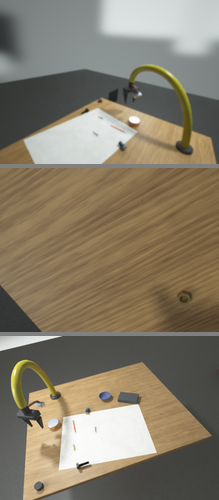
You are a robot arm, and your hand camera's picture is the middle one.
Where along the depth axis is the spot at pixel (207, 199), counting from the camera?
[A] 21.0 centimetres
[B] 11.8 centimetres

[A] 21.0 centimetres

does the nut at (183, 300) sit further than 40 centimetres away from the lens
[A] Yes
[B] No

[B] No

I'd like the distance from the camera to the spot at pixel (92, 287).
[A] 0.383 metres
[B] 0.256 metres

[B] 0.256 metres

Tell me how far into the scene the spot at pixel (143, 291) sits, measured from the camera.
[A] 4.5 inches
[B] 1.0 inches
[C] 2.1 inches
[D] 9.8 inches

[D] 9.8 inches

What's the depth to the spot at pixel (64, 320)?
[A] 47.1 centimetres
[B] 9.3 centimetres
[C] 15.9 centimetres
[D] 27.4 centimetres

[D] 27.4 centimetres

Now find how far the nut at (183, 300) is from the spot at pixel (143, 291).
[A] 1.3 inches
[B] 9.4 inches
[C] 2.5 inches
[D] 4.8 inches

[A] 1.3 inches

